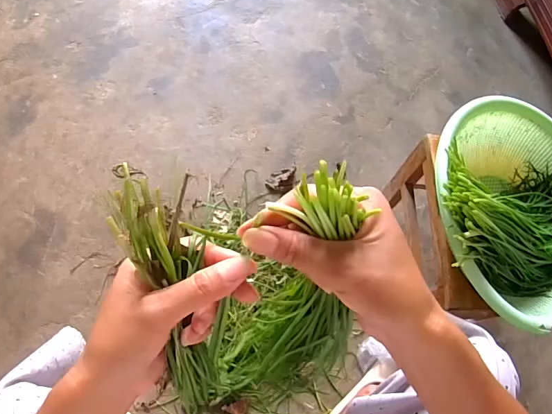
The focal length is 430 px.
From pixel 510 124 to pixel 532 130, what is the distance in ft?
0.143

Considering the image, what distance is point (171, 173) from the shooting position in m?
0.874

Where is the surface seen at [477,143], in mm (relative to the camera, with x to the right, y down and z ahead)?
(322, -109, 620)

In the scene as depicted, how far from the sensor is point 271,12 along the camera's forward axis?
105.9 cm

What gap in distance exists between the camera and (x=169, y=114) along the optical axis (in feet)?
3.053

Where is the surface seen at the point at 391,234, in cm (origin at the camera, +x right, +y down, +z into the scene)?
(6.8, 1.4, 24.6)

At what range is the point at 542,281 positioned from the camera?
1.844 ft

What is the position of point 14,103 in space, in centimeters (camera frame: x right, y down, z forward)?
(-63.6, -28.7, 91.0)

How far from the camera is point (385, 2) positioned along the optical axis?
1.123 m

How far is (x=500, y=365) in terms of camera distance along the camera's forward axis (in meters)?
0.361

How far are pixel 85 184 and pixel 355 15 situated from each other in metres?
0.834

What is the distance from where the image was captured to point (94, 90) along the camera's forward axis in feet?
3.068

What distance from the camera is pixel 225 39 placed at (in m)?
1.013

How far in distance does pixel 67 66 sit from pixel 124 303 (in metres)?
0.934

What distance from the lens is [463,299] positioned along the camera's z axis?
1.847 feet
